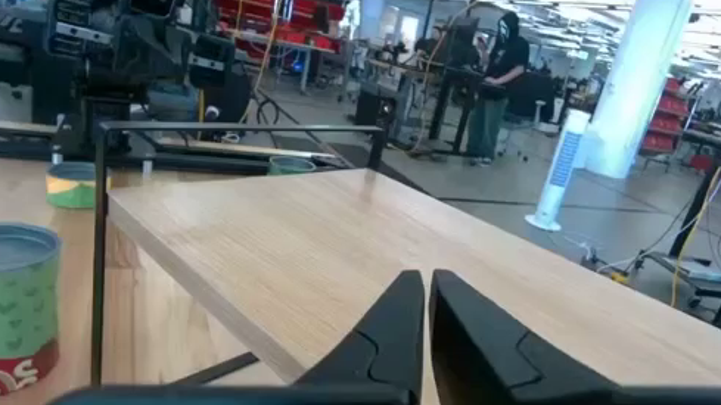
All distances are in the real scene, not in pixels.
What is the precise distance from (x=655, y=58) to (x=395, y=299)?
468.9 cm

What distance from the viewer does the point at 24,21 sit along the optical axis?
942 mm

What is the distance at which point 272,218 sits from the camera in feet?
0.808

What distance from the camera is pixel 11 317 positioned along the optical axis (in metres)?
0.275

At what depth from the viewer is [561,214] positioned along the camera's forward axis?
11.805 feet

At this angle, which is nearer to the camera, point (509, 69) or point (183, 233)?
point (183, 233)

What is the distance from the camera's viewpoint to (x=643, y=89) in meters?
3.979

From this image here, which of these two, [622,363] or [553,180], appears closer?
[622,363]

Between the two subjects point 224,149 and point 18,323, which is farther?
point 224,149

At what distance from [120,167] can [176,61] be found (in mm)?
243

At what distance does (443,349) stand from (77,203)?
0.549m

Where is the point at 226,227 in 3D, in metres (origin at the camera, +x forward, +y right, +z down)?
(0.224, -0.062, 0.012)

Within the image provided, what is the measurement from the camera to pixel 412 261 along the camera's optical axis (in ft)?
0.760

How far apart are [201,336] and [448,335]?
33.2cm

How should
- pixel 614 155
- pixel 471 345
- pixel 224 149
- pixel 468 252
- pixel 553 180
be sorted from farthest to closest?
1. pixel 614 155
2. pixel 553 180
3. pixel 224 149
4. pixel 468 252
5. pixel 471 345

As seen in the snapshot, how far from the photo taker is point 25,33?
0.951 metres

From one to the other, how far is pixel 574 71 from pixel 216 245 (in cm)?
498.9

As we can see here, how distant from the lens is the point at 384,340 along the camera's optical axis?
0.227 feet

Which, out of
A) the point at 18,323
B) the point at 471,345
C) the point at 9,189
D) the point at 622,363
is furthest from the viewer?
the point at 9,189

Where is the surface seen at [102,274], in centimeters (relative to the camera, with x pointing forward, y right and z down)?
(24.8, -13.1, 3.7)

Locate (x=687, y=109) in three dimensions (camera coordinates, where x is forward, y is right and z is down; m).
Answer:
(4.160, 2.940, -0.834)

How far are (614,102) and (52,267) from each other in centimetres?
459.4

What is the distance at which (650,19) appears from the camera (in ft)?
12.659
